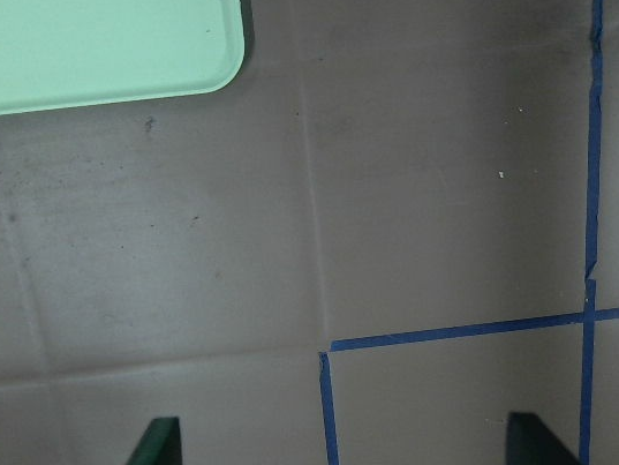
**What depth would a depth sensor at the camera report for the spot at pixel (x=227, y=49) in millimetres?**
403mm.

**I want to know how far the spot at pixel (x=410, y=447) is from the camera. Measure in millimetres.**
504mm.

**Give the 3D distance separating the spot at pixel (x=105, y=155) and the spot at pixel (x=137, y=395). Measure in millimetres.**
213mm.

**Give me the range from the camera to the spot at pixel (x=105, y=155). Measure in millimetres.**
418mm.

